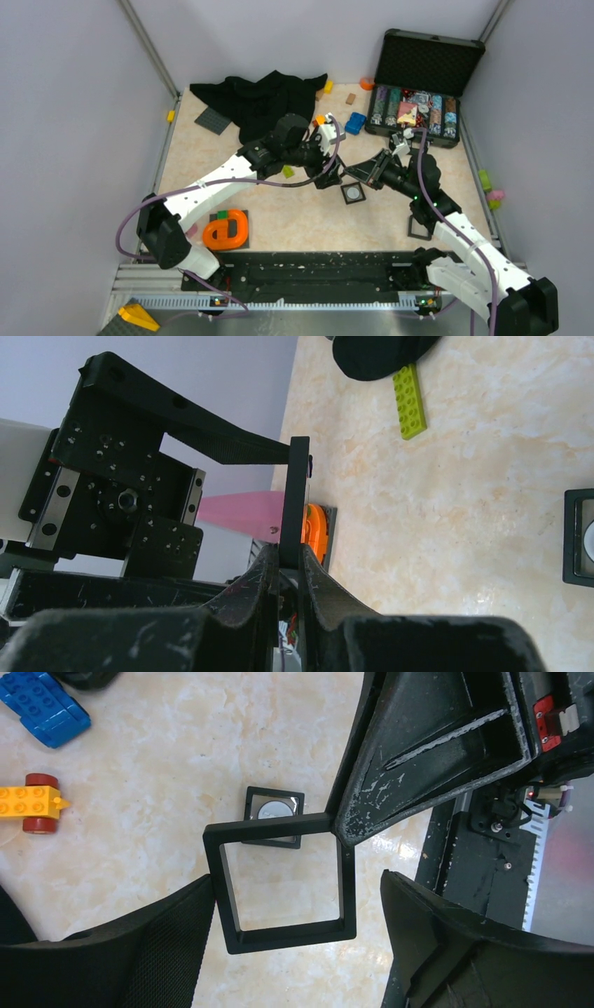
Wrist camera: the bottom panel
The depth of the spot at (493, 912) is 384 mm.
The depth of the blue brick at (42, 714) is 317 mm.
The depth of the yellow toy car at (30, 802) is 308 mm.
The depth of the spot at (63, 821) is 336 mm.
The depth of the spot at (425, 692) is 118 mm.
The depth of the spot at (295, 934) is 158 mm.
